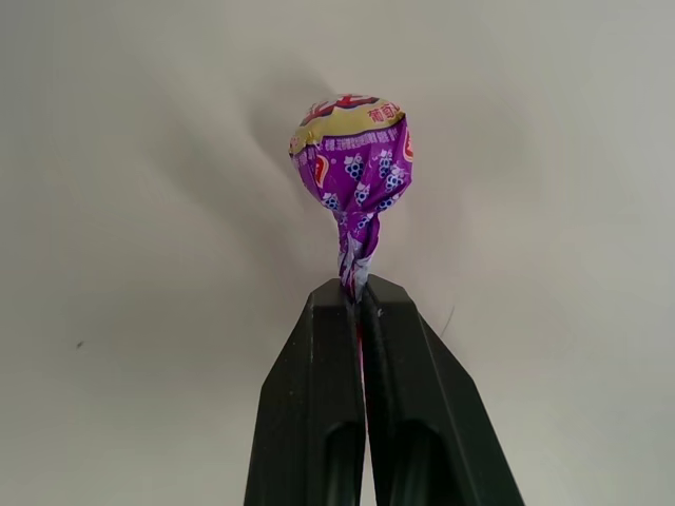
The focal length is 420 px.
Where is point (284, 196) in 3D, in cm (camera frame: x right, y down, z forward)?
(-1.2, -1.4, 10.7)

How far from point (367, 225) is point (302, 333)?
2.8cm

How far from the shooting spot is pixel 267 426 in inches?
2.42

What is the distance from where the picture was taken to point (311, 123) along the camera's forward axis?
0.09 m

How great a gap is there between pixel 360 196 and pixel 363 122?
15 mm

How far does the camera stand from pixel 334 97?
9.0cm

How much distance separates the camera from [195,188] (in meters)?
0.11

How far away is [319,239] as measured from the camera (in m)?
0.11

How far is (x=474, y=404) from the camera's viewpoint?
0.207 ft

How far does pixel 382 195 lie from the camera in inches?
3.37

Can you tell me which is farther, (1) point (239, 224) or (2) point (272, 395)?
(1) point (239, 224)

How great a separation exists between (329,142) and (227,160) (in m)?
0.03

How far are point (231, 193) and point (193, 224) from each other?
0.042 feet

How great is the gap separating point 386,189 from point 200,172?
1.97 inches

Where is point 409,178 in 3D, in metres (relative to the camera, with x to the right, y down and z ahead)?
(0.016, -0.015, 0.087)

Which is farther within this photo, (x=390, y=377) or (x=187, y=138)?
(x=187, y=138)

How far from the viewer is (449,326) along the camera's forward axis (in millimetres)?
111

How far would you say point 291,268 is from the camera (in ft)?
0.36

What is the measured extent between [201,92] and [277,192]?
0.104 ft

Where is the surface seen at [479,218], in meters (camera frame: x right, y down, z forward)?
(0.039, -0.009, 0.109)
